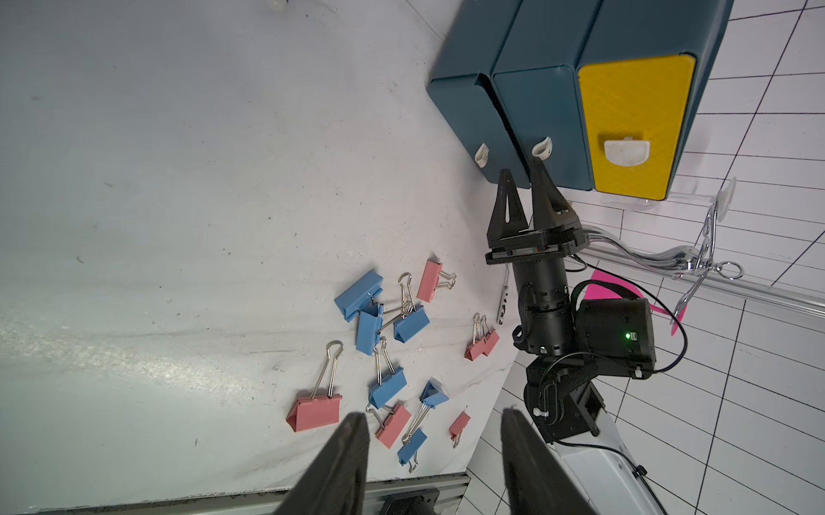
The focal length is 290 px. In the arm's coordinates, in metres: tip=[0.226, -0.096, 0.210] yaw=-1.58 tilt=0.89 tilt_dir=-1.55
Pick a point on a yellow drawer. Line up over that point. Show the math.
Yellow drawer: pixel (634, 93)
Spot straight below the gripper: (214, 257)
Error right in the image ≈ 0.222 m
Error up in the image ≈ 0.096 m
Image right, in the arm's axes = (cos(yaw), sin(yaw)) = (cos(-1.58), sin(-1.58)) = (-0.009, -1.000)
Image up, in the arm's axes = (-sin(yaw), cos(yaw)) = (1.000, -0.009)
Move = error right · image right + error up · image up = 0.222 · (-0.009, -1.000) + 0.096 · (1.000, -0.009) = (0.094, -0.223) m
Target = tip + move = (0.226, -0.096) + (0.094, -0.223) = (0.320, -0.319) m
Length of the move = √(0.094² + (-0.223)²) = 0.242 m
Lined up before moving (within 0.02 m)? 0.242 ≥ 0.02, so no
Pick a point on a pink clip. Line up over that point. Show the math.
Pink clip: pixel (396, 421)
Spot straight below the gripper: (214, 257)
Error right in the image ≈ 0.141 m
Error up in the image ≈ -0.289 m
Image right, in the arm's axes = (cos(yaw), sin(yaw)) = (cos(-1.58), sin(-1.58)) = (-0.009, -1.000)
Image up, in the arm's axes = (-sin(yaw), cos(yaw)) = (1.000, -0.009)
Move = error right · image right + error up · image up = 0.141 · (-0.009, -1.000) + (-0.289) · (1.000, -0.009) = (-0.290, -0.138) m
Target = tip + move = (0.226, -0.096) + (-0.290, -0.138) = (-0.064, -0.234) m
Length of the move = √((-0.290)² + (-0.138)²) = 0.321 m
Lined up before moving (within 0.02 m)? 0.321 ≥ 0.02, so no
